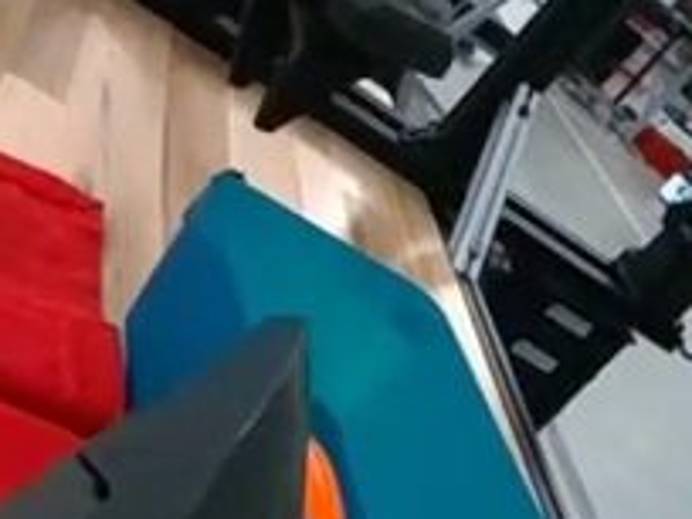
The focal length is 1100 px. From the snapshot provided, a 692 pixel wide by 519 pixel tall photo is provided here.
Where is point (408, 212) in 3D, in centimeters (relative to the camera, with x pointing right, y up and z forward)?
(4.6, 3.5, 78.4)

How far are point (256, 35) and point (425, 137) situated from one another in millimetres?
277

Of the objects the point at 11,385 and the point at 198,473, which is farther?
the point at 11,385

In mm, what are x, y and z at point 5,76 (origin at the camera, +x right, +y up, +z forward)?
(-163, 89, 539)

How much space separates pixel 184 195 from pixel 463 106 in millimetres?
315

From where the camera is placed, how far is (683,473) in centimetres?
356.0

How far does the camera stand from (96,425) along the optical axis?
376 mm

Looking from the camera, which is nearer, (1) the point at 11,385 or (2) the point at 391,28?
(1) the point at 11,385

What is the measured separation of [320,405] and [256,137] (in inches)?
9.77

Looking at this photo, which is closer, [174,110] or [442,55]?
[442,55]

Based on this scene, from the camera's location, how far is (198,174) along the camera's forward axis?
59.9 centimetres

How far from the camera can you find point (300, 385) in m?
0.098

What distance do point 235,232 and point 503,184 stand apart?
1.302ft

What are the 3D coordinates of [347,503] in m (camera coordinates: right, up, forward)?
(0.002, -0.099, 0.457)

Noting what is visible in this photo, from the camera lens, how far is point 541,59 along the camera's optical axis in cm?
79.3

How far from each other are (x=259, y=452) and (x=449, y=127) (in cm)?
75.5

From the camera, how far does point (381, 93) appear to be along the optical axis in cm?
85.7

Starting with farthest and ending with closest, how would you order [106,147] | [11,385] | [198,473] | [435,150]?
1. [435,150]
2. [106,147]
3. [11,385]
4. [198,473]

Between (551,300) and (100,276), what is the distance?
1.726ft

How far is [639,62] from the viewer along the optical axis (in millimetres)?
4299

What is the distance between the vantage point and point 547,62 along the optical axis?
795 millimetres

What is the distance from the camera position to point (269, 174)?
0.669m

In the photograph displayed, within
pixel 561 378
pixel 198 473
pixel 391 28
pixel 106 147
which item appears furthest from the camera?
pixel 561 378
